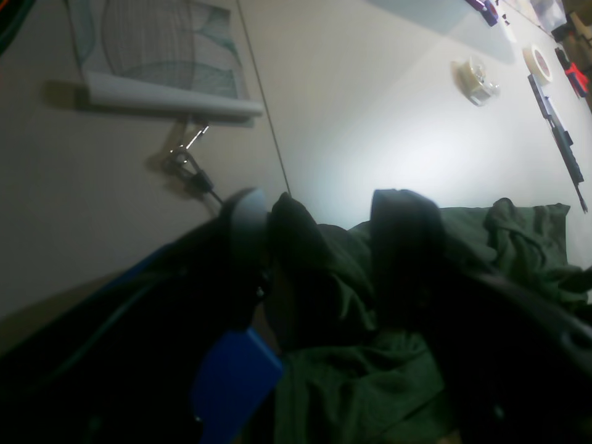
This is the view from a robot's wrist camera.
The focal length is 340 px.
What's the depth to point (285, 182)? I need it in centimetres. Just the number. 29.0
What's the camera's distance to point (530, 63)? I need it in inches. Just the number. 32.1
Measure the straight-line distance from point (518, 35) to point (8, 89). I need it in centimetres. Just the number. 108.0
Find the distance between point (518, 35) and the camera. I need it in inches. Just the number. 33.3
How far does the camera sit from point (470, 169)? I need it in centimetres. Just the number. 48.0
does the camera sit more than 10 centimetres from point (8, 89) yes
